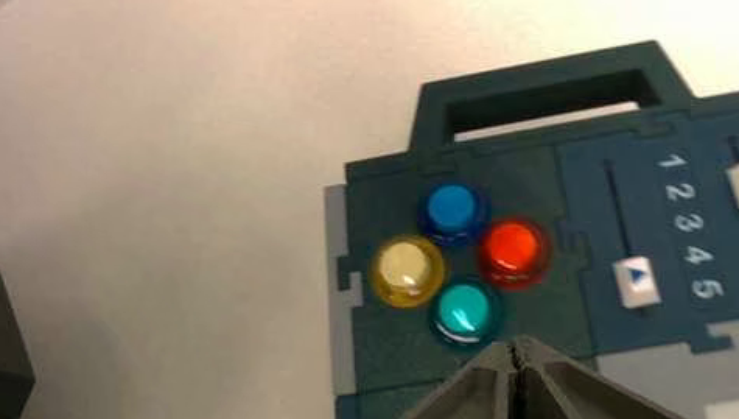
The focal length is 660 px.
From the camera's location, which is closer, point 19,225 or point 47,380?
point 47,380

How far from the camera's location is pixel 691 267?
0.832 feet

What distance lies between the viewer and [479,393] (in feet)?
0.335

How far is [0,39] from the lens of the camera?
56.2 centimetres

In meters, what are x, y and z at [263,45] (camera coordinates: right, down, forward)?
(-0.071, -0.114, 0.487)

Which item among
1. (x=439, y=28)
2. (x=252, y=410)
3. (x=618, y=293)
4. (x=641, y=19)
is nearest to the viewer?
(x=618, y=293)

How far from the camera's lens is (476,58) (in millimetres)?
432

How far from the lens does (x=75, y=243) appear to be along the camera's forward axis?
0.458 metres

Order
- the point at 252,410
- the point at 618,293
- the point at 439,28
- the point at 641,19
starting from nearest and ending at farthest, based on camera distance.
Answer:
the point at 618,293, the point at 252,410, the point at 641,19, the point at 439,28

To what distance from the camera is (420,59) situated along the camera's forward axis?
44.4 centimetres

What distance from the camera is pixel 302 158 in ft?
1.434

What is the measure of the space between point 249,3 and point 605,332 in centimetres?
36.8

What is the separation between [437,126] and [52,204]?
29.3cm

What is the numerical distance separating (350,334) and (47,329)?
24.2cm

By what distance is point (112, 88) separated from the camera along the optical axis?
1.665 feet

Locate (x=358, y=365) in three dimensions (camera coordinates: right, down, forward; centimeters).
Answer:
(-0.4, 6.5, 27.7)

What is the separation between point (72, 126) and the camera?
0.502 m

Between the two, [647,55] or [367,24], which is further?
[367,24]

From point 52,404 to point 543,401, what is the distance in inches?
15.12

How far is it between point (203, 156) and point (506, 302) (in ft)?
0.854

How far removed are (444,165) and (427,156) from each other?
0.010 m

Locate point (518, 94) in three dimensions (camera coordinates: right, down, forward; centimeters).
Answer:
(7.2, -5.5, 31.5)

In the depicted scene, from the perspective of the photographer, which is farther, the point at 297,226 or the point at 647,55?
the point at 297,226
